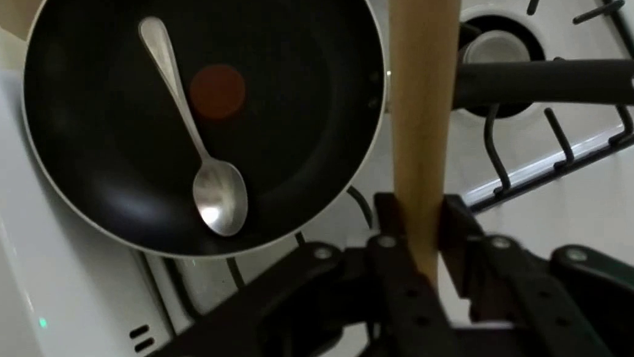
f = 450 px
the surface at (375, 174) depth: 40.7 centimetres
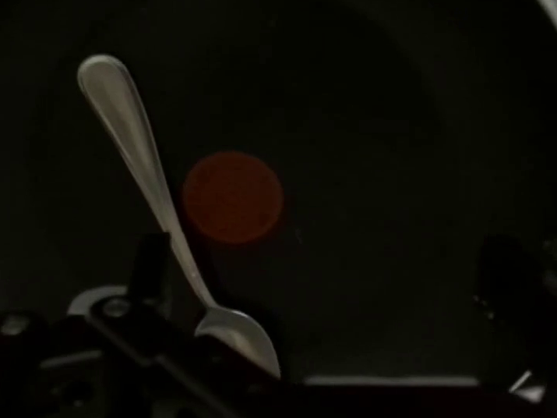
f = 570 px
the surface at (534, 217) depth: 22.5 centimetres
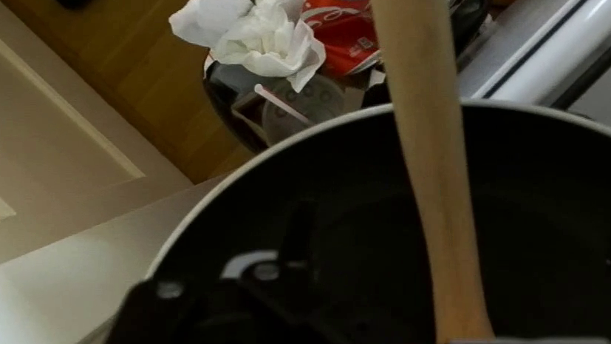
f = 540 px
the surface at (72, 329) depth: 45.2 centimetres
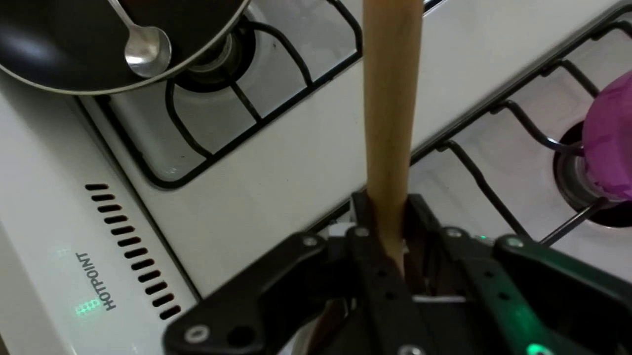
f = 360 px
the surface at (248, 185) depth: 33.0 centimetres
